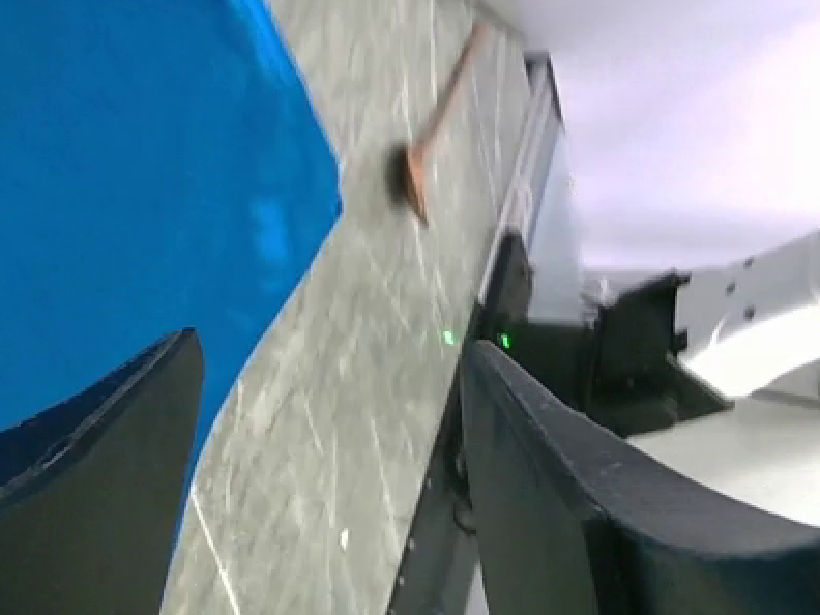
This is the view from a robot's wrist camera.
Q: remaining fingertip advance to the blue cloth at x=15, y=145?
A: Approx. 2.6 inches.
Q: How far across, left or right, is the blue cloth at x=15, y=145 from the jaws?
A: Roughly 3.1 inches to the left for the blue cloth at x=15, y=145.
